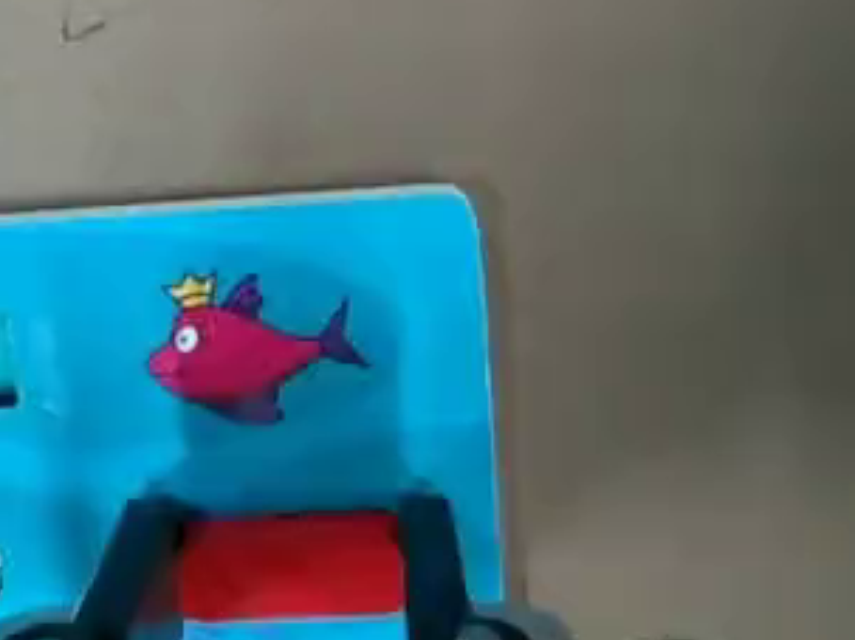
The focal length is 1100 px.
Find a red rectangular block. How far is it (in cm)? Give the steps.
Position in the image: (300, 568)
Edge pixels: (283, 515), (287, 619)
Span in pixels = √((287 − 283)² + (619 − 515)²) = 104 px
Actual span ≈ 1.4 cm
Depth = focal length × actual span / span in pixels = 1100 × 1.4 / 104 = 14.8 cm
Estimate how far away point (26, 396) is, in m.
0.16
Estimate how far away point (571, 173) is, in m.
0.15
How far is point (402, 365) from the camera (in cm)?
15.8
